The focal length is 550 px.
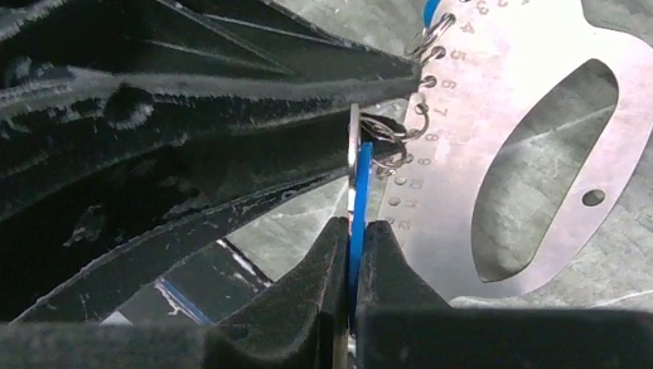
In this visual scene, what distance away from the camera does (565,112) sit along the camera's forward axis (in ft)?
0.606

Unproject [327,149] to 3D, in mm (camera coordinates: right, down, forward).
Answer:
(1, -9, 146)

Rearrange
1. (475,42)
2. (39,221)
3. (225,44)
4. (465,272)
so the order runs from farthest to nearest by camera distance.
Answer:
(465,272) → (475,42) → (225,44) → (39,221)

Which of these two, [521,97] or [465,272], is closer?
[521,97]

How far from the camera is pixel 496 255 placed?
0.738ft

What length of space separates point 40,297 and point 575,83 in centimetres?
16.5

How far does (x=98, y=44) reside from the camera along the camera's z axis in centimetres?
12.8

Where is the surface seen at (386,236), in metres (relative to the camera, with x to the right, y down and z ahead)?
(0.014, 0.012, 0.124)

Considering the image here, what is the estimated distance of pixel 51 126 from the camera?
9.9cm

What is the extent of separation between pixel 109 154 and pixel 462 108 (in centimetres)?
10.7

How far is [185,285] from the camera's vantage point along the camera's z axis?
1.076 feet

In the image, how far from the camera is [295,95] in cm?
12.9

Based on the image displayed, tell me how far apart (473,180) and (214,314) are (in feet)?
0.634

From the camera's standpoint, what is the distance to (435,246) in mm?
213

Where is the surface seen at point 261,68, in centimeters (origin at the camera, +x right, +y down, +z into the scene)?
(-1.6, -2.9, 13.6)

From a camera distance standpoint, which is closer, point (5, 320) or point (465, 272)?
point (5, 320)

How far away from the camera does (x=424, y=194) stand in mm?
197

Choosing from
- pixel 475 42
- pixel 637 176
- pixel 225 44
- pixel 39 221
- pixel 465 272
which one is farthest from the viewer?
pixel 465 272

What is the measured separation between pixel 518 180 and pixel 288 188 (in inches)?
4.07

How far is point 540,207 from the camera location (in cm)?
20.6

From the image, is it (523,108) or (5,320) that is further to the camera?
(523,108)

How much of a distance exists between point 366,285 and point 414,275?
0.010 m

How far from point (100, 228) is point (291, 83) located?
0.053 metres
